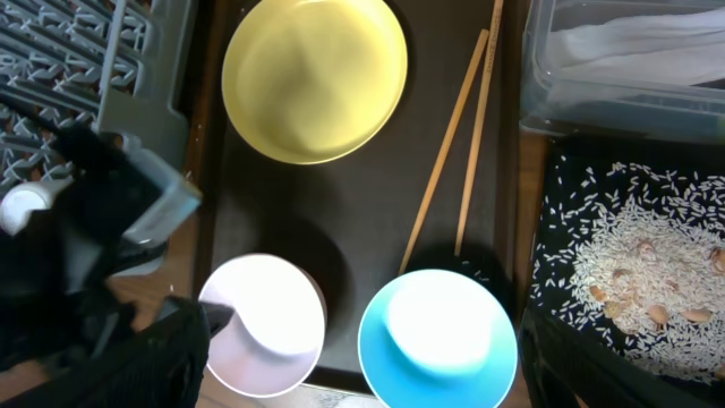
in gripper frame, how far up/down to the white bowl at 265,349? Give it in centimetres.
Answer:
Down 20.5 cm
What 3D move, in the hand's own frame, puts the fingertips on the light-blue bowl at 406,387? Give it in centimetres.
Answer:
Right 3.8 cm / down 19.2 cm / forward 14.0 cm
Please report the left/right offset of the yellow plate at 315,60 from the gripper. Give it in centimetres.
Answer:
Left 4.6 cm
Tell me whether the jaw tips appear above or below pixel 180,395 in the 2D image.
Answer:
Above
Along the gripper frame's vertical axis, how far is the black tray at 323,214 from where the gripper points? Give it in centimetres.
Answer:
Down 8.7 cm
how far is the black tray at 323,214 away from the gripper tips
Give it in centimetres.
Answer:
26.4 cm
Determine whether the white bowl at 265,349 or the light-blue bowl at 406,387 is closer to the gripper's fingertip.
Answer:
The light-blue bowl
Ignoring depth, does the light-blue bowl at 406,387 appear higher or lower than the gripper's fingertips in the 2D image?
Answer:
Lower
